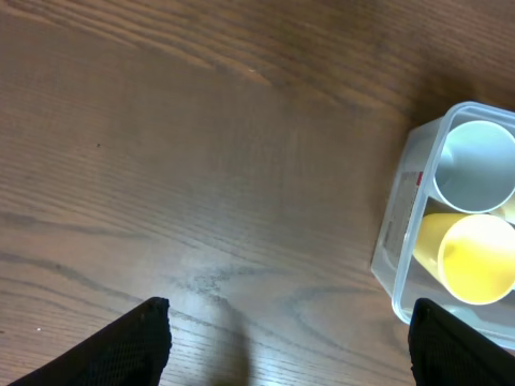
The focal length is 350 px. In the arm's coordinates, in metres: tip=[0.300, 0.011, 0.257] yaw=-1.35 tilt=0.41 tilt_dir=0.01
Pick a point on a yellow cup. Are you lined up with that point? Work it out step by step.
Yellow cup: pixel (469, 246)
Where the gripper would land: (260, 210)
Gap right in the picture ≈ 0.191 m
Gap up in the picture ≈ -0.024 m
Picture right, in the arm's axes = (cos(yaw), sin(yaw)) = (cos(-1.35), sin(-1.35)) = (0.219, -0.976)
Picture up, in the arm's axes = (-sin(yaw), cos(yaw)) = (0.976, 0.219)
Move = gap right * picture right + gap up * picture up = 0.191 * (0.219, -0.976) + (-0.024) * (0.976, 0.219) = (0.018, -0.192) m
Goal = tip + move = (0.300, 0.011) + (0.018, -0.192) = (0.318, -0.181) m
Length of the move = sqrt(0.018^2 + (-0.192)^2) = 0.193 m
Lined up (within 0.02 m)? 0.193 >= 0.02, so no
